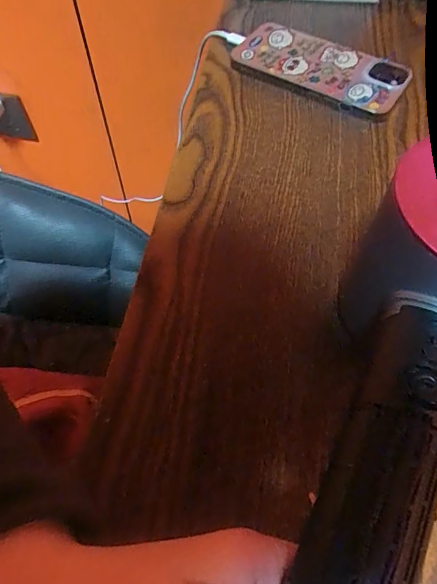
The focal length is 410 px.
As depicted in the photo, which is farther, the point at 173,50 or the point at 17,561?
the point at 173,50

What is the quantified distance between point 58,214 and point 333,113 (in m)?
0.318

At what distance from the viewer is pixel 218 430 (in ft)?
0.669

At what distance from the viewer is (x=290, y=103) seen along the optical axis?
32.5cm

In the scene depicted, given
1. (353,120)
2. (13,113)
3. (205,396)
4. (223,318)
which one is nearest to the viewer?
(205,396)

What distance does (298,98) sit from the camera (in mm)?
325

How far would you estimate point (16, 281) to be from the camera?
0.491 meters

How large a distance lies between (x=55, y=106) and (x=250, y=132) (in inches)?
24.70

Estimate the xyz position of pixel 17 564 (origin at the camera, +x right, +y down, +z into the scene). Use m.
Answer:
(-0.067, 0.090, 0.135)

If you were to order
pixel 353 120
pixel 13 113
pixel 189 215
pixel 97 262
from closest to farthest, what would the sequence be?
1. pixel 189 215
2. pixel 353 120
3. pixel 97 262
4. pixel 13 113

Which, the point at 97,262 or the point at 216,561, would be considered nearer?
the point at 216,561

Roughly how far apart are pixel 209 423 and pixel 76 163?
35.82 inches

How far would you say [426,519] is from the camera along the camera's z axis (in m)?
0.122

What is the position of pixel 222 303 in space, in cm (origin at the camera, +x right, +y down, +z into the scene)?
(0.2, 0.7, 24.2)

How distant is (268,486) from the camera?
192 millimetres

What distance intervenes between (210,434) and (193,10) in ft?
2.170

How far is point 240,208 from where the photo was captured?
27.5 cm

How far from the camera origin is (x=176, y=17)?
2.049 ft

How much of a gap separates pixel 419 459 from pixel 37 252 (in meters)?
0.460

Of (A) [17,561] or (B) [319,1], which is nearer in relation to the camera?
(A) [17,561]

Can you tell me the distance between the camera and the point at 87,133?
862 millimetres

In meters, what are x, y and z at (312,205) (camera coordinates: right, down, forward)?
(0.064, -0.059, 0.276)

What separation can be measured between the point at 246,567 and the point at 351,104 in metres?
0.310
